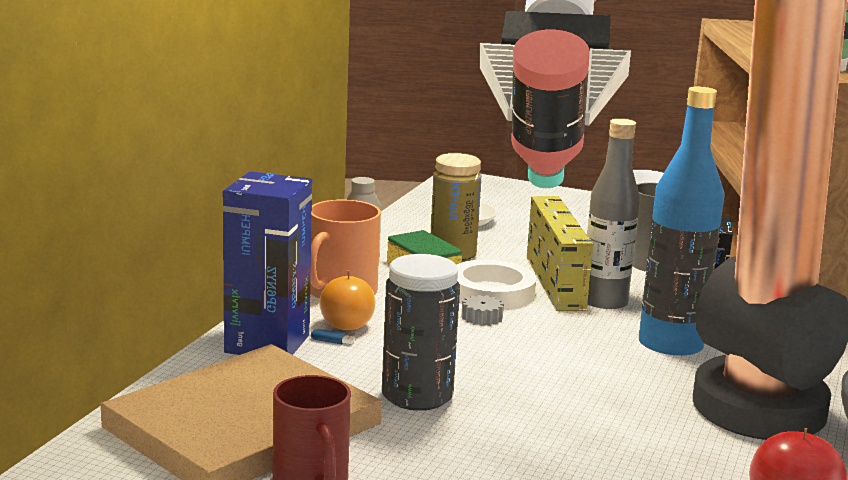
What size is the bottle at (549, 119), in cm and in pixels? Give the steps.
Actual size ~ 13.6 cm
Edges: (547, 188), (552, 29)
Apparent size = sqrt((552 - 547)**2 + (188 - 29)**2) = 159 px
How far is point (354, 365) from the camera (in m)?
1.347
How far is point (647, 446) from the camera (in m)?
1.208
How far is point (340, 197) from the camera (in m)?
2.165
